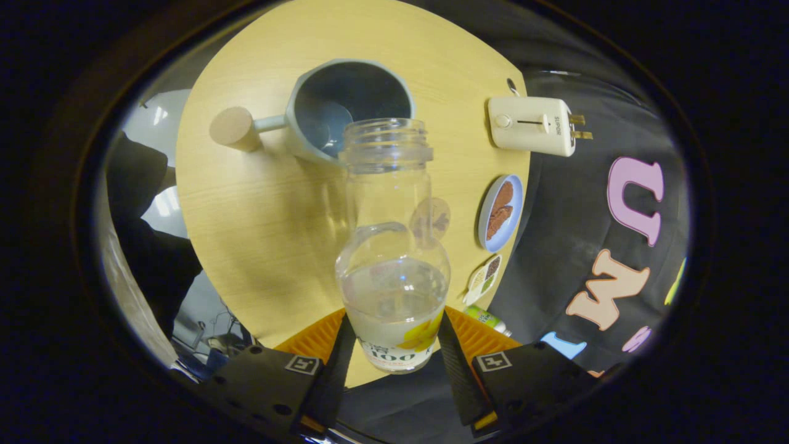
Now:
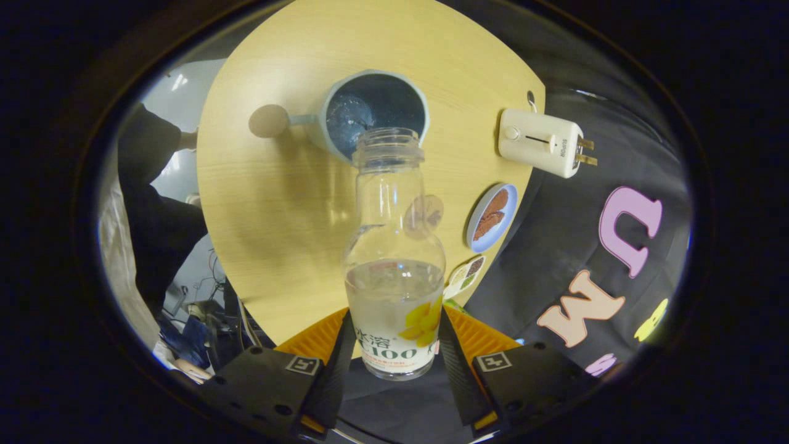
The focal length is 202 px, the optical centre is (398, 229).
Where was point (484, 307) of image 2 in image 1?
[508, 307]
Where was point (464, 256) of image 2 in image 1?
[480, 258]
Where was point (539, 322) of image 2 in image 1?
[568, 311]
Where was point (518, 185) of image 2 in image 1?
[520, 175]
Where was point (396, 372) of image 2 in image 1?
moved
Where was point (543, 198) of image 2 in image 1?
[547, 185]
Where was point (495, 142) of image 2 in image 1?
[488, 133]
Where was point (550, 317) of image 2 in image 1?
[579, 304]
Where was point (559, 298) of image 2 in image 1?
[584, 283]
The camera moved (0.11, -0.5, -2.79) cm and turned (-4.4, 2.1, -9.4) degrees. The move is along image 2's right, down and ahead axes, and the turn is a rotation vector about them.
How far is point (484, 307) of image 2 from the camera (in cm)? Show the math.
Match in image 1: (508, 307)
Lens distortion: too large to triangulate
Depth by eye ≈ 84.3 cm
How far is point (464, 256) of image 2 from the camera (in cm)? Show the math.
Match in image 1: (480, 258)
Lens distortion: small
Without the rotation = (480, 258) rotated by (4.4, -2.1, 9.4) degrees = (466, 254)
Disparity in x = 466 - 464 = 2 px, too small to triangulate
Depth by eye ≈ 51.9 cm
